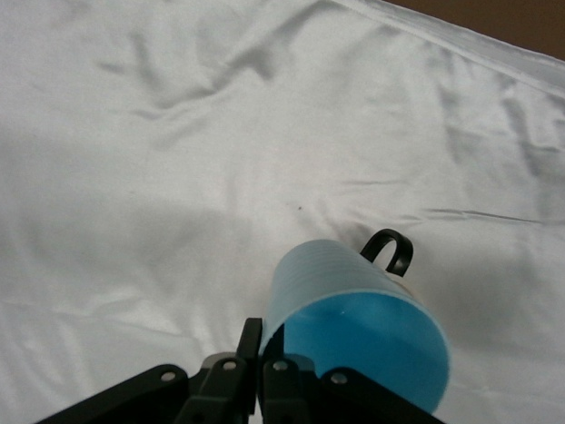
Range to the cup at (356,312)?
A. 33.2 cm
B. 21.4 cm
B

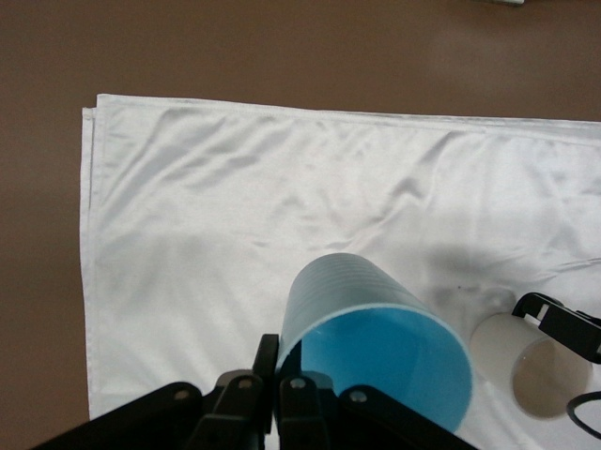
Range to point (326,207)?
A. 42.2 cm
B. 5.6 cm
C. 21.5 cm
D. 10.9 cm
A

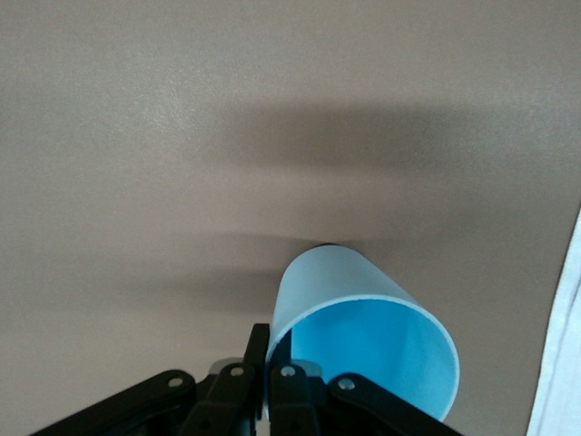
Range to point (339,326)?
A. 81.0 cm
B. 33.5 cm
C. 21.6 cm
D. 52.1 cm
C

